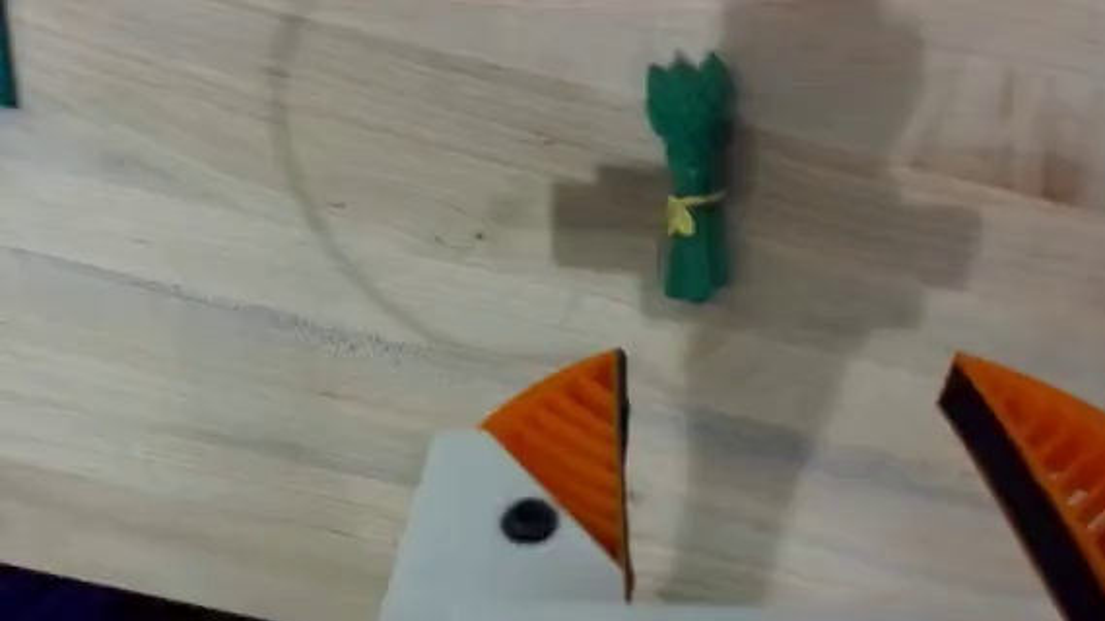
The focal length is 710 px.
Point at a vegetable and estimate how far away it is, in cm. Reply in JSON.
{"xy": [694, 179], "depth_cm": 29.2}
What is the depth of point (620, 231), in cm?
32.6
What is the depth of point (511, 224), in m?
0.329
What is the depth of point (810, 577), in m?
0.403
